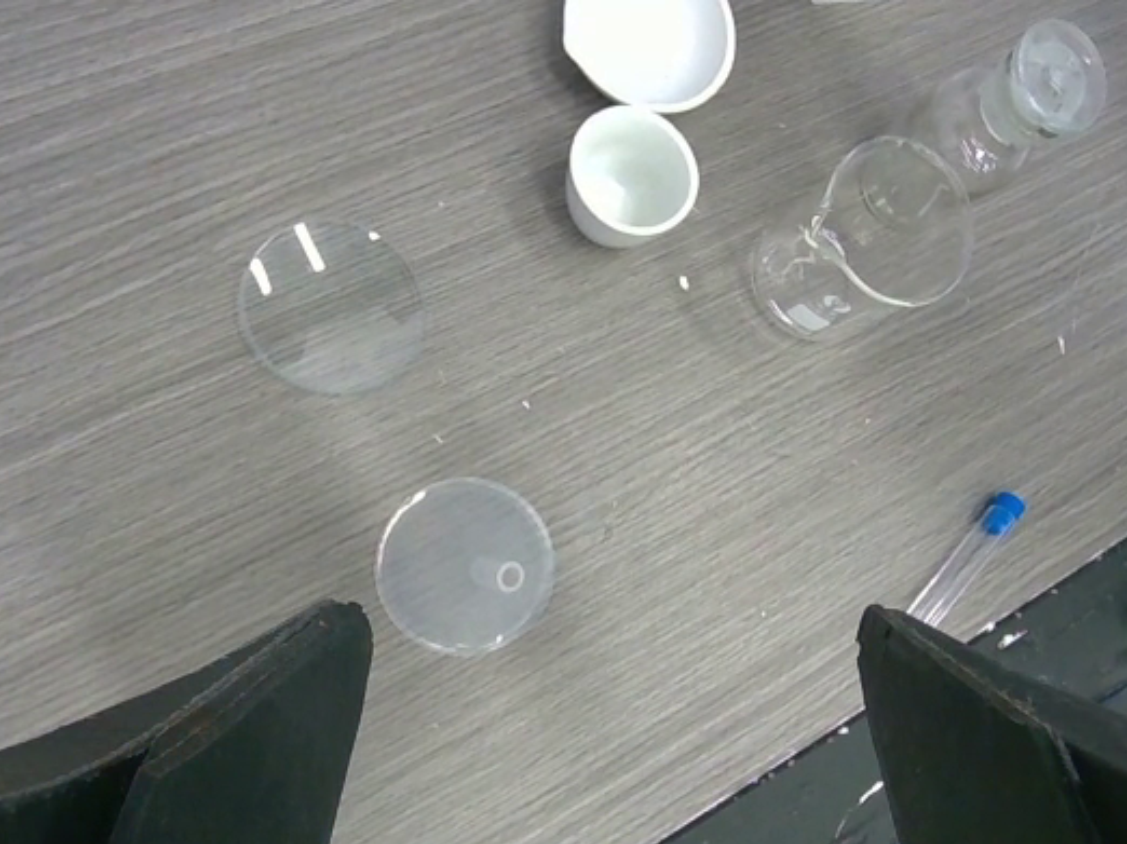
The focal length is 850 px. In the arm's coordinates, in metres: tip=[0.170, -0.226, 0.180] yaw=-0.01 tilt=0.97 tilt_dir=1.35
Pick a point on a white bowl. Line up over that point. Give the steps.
White bowl: pixel (661, 55)
Where the gripper would land: (482, 600)
Offset right in the picture ≈ 0.062 m
Offset up in the picture ≈ 0.206 m
Picture right, in the arm's axes = (cos(yaw), sin(yaw)) = (cos(-0.01), sin(-0.01)) = (1.000, -0.010)
Picture up, in the arm's axes = (-sin(yaw), cos(yaw)) = (0.010, 1.000)
Move = offset right * picture right + offset up * picture up = 0.062 * (1.000, -0.010) + 0.206 * (0.010, 1.000) = (0.064, 0.205) m
Target = tip + move = (0.170, -0.226) + (0.064, 0.205) = (0.234, -0.021) m
Distance to move = sqrt(0.064^2 + 0.205^2) = 0.215 m
Lined up already (within 0.02 m)? 0.215 >= 0.02, so no
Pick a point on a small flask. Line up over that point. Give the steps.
Small flask: pixel (987, 117)
Where the gripper would land: (482, 600)
Offset right in the picture ≈ 0.162 m
Offset up in the picture ≈ 0.169 m
Picture right, in the arm's axes = (cos(yaw), sin(yaw)) = (cos(-0.01), sin(-0.01)) = (1.000, -0.010)
Picture up, in the arm's axes = (-sin(yaw), cos(yaw)) = (0.010, 1.000)
Move = offset right * picture right + offset up * picture up = 0.162 * (1.000, -0.010) + 0.169 * (0.010, 1.000) = (0.164, 0.167) m
Target = tip + move = (0.170, -0.226) + (0.164, 0.167) = (0.334, -0.059) m
Distance to move = sqrt(0.164^2 + 0.167^2) = 0.234 m
Lined up already (within 0.02 m)? 0.234 >= 0.02, so no
